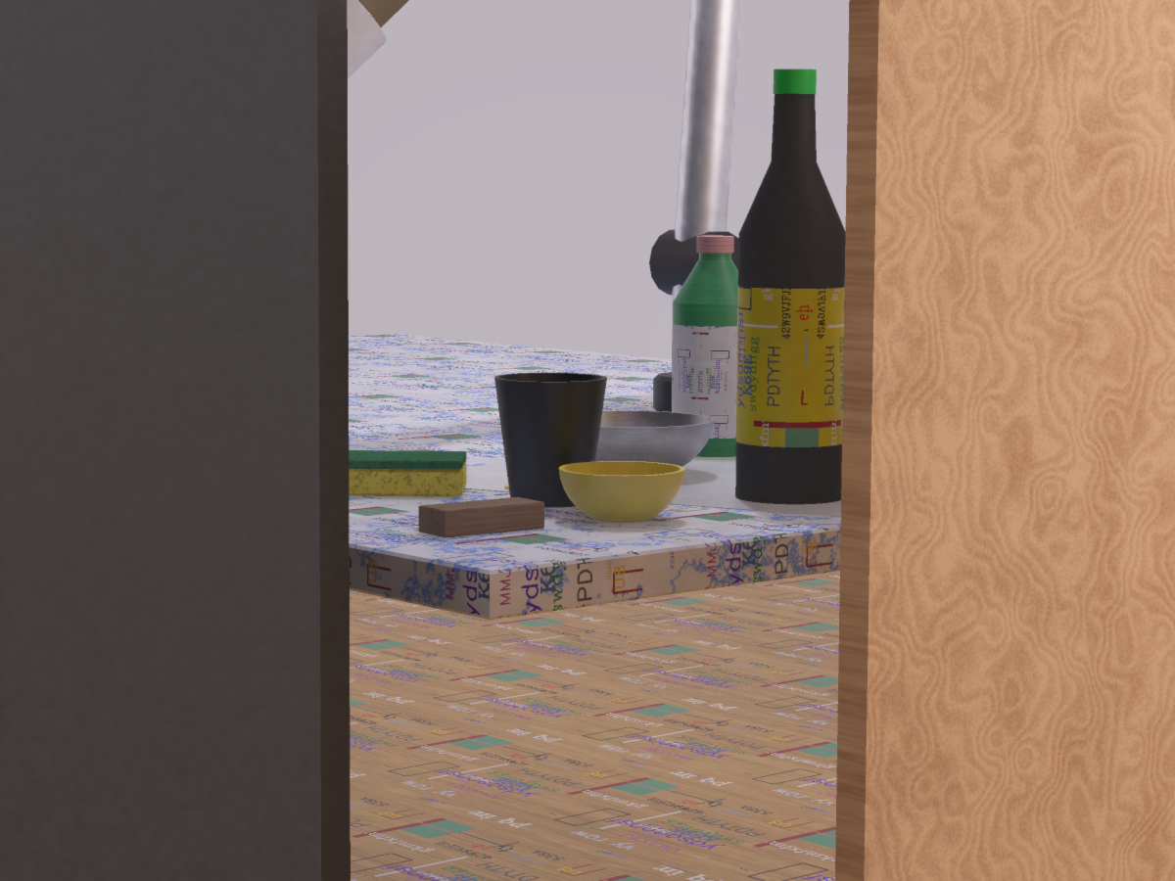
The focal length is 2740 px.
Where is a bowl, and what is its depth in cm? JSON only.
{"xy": [621, 488], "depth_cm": 179.0}
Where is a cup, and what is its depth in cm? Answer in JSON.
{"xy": [547, 429], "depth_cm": 187.4}
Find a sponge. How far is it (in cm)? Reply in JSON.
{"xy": [406, 473], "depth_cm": 193.5}
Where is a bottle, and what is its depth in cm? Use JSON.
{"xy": [708, 344], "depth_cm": 218.1}
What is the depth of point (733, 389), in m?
2.188
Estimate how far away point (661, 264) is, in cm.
254.0
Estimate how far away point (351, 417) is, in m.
2.493
